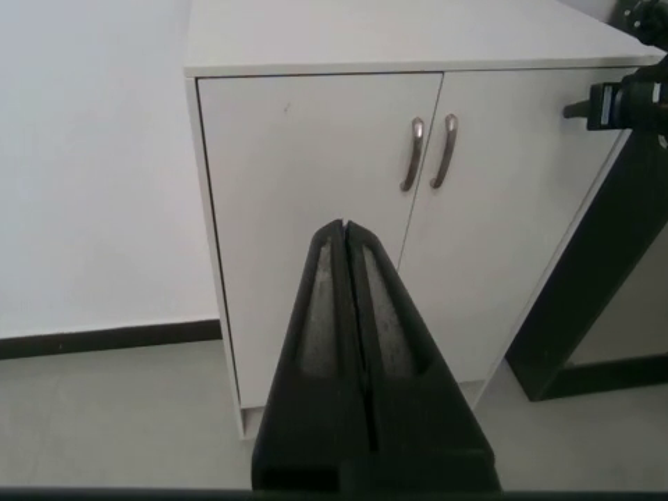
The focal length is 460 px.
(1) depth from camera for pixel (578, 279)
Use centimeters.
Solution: Depth: 85.4 centimeters.
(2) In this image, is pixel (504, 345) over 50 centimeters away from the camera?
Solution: Yes
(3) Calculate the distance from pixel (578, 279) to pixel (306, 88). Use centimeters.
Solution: Around 66.9 centimeters, point to point.
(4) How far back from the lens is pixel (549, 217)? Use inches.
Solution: About 25.0 inches from the camera.
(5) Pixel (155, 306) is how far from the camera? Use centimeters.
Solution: 98.0 centimeters.
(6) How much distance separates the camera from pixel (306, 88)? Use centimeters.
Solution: That's 43.0 centimeters.
